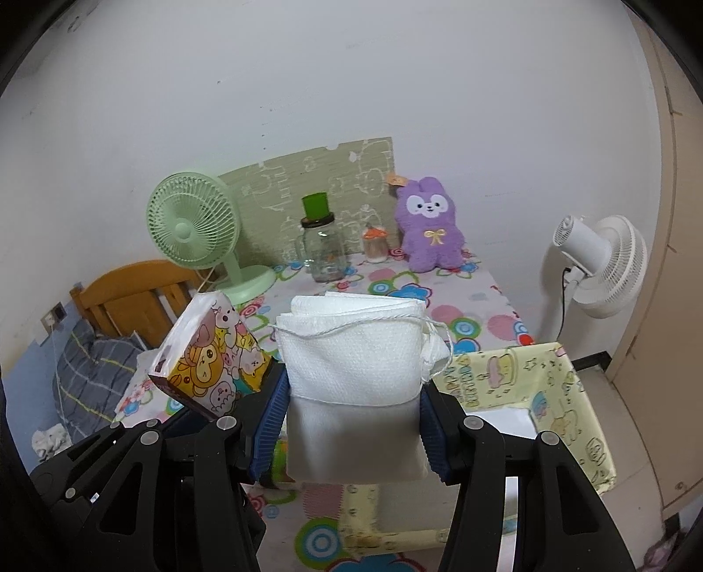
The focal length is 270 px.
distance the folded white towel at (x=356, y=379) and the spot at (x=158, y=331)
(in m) 1.094
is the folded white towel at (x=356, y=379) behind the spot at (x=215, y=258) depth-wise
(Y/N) N.
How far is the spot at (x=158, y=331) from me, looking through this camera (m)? 0.877
